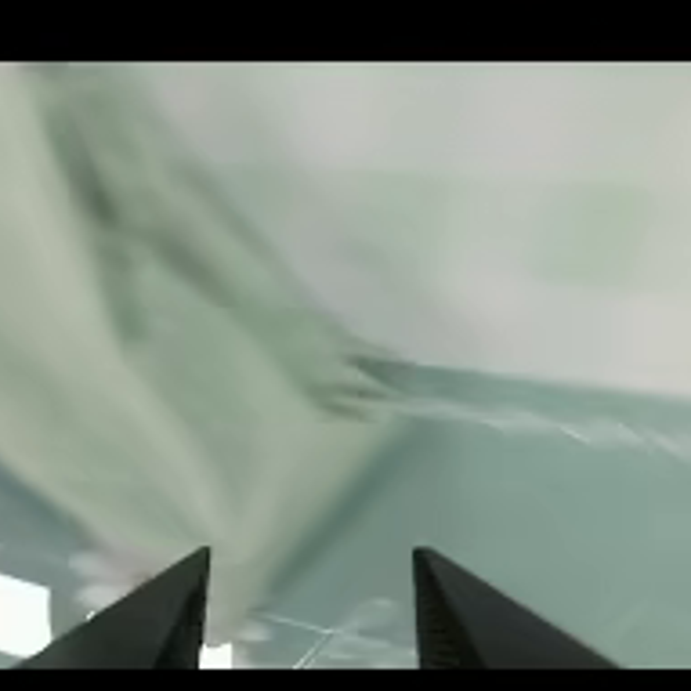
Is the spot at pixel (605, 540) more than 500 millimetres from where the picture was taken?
No.
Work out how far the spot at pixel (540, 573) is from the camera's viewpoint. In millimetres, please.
Approximately 354 millimetres.
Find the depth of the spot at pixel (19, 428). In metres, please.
Approximately 0.455 metres.
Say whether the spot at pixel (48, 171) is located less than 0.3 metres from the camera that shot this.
No.
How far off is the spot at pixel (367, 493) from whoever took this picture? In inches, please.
Approximately 14.9 inches.
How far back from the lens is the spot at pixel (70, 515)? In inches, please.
Approximately 17.8 inches.
